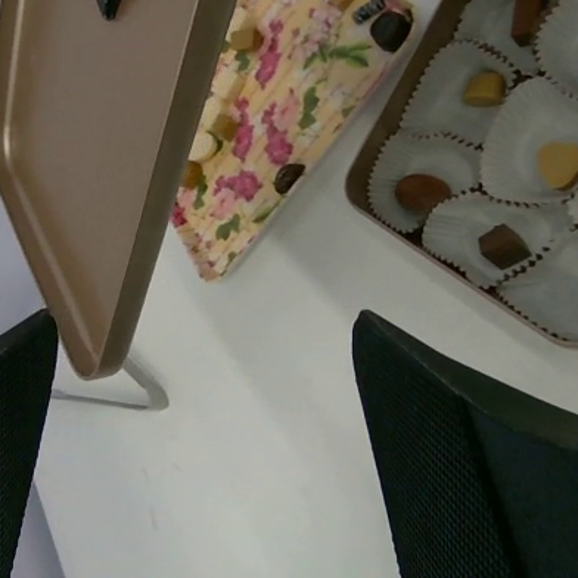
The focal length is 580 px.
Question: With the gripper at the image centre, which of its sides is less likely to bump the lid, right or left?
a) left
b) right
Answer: b) right

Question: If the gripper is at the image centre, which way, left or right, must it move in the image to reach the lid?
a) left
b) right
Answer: a) left

